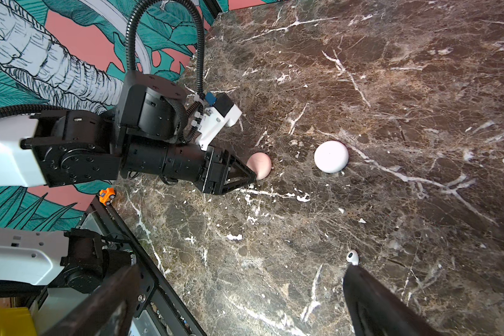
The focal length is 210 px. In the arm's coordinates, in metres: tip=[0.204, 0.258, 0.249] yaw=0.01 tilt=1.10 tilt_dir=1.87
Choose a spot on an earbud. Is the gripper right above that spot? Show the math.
Earbud: pixel (353, 257)
Where the gripper would land: (326, 288)
Gap right in the image: about 0.040 m
Gap up in the image: about 0.032 m
Image right, in the arm's axes = (cos(yaw), sin(yaw)) = (cos(0.01), sin(0.01)) = (1.000, 0.010)
Image up, in the arm's axes = (-sin(yaw), cos(yaw)) = (-0.010, 1.000)
Move = gap right * image right + gap up * image up = 0.040 * (1.000, 0.010) + 0.032 * (-0.010, 1.000) = (0.040, 0.032) m
New position = tip + move = (0.204, 0.258) + (0.040, 0.032) = (0.244, 0.290) m
Length of the move = sqrt(0.040^2 + 0.032^2) = 0.051 m
Lined up (within 0.02 m)? 0.051 >= 0.02, so no
